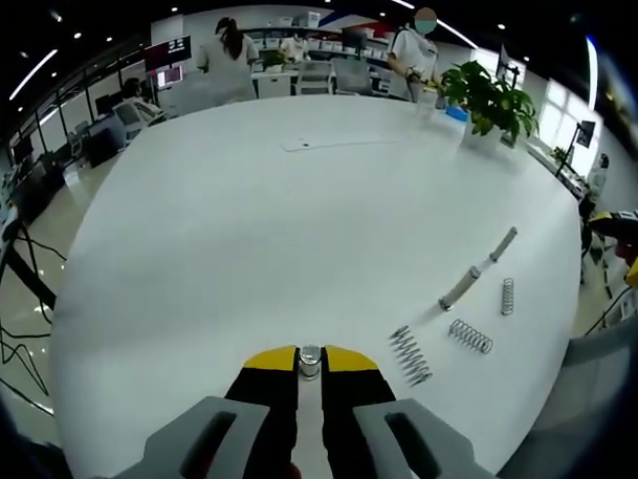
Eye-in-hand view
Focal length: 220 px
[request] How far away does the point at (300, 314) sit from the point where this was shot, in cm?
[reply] around 18.5 centimeters
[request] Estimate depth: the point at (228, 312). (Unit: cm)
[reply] around 17.9 centimeters
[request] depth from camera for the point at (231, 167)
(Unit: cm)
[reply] around 35.6 centimeters
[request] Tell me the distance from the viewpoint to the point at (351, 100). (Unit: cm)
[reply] around 85.8 centimeters
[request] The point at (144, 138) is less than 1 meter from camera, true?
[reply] yes
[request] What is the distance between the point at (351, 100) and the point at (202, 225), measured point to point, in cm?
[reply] around 91.2 centimeters
